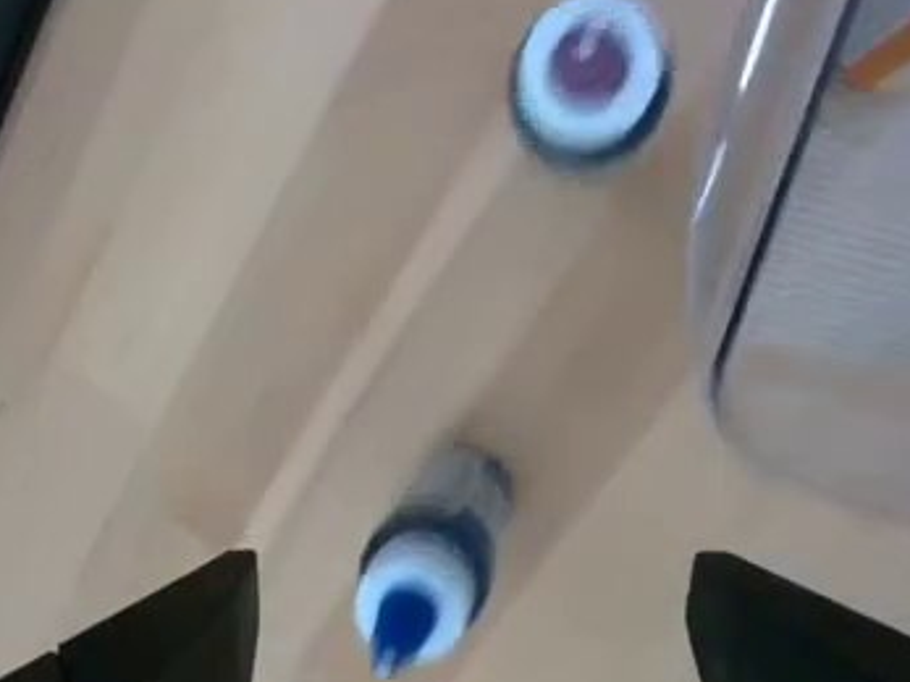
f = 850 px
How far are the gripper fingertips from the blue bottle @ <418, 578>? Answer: 3.6 in
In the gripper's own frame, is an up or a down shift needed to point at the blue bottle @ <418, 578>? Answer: down
